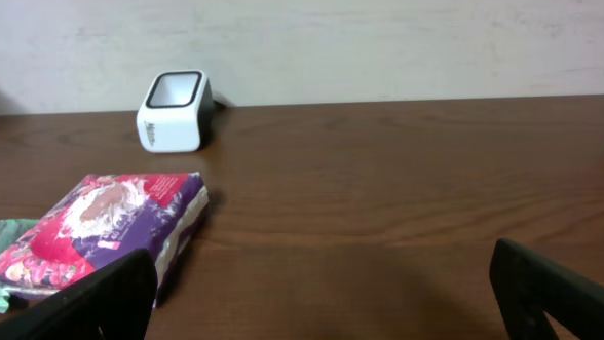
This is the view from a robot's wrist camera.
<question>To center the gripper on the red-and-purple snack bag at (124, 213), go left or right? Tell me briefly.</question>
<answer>left</answer>
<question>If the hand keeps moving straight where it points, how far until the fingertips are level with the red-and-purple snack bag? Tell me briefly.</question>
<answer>Roughly 15.6 centimetres.</answer>
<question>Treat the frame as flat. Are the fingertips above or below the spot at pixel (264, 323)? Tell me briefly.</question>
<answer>In the frame, the fingertips are above the spot at pixel (264, 323).</answer>
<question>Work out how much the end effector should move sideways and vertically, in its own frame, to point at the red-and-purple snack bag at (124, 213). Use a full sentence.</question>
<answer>The gripper should go 16.0 centimetres to the left and 8.7 centimetres down.</answer>
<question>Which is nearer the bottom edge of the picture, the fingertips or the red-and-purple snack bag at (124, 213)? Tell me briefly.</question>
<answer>The fingertips are closer to the bottom edge than the red-and-purple snack bag at (124, 213).</answer>
